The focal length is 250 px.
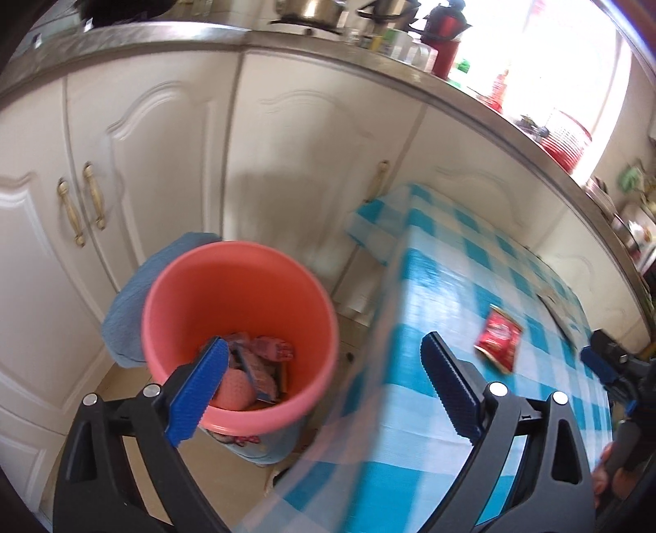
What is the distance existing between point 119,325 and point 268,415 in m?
0.23

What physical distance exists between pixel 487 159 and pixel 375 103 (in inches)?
10.08

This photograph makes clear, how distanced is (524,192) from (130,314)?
738mm

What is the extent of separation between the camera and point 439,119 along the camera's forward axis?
39.1 cm

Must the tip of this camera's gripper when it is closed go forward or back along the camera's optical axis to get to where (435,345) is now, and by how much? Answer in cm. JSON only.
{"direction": "back", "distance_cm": 3.4}

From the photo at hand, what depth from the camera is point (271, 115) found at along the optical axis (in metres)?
0.50

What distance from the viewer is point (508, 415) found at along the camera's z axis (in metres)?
0.05

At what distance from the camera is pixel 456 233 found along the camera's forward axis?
36.4cm

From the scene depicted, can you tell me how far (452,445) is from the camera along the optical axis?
13.0 cm

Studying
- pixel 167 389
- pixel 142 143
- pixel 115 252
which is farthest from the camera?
pixel 115 252

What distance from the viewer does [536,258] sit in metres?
0.46

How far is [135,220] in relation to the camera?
1.313ft

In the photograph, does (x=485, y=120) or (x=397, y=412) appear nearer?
(x=397, y=412)

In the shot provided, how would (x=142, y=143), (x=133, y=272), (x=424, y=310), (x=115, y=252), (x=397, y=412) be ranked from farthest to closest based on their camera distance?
(x=133, y=272), (x=115, y=252), (x=142, y=143), (x=424, y=310), (x=397, y=412)

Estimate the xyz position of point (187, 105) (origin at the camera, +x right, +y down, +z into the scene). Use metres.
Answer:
(-0.275, -0.328, 0.375)

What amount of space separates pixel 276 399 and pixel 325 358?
195mm

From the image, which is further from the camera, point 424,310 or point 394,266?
point 394,266

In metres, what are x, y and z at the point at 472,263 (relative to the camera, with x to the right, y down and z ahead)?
(0.211, -0.006, 0.313)

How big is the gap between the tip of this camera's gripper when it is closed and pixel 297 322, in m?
0.23

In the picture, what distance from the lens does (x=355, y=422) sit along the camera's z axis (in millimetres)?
178

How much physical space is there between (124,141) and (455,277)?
0.54 metres

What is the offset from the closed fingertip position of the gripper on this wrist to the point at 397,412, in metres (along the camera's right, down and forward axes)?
(0.049, 0.061, 0.012)

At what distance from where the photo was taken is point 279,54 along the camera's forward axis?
0.39 metres

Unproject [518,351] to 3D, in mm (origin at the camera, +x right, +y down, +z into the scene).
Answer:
(226, 97, 217)

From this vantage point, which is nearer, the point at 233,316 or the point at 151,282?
the point at 151,282

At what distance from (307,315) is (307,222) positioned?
38.4 cm

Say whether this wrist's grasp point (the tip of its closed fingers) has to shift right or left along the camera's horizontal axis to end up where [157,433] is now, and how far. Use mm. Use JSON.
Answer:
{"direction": "left", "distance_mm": 45}
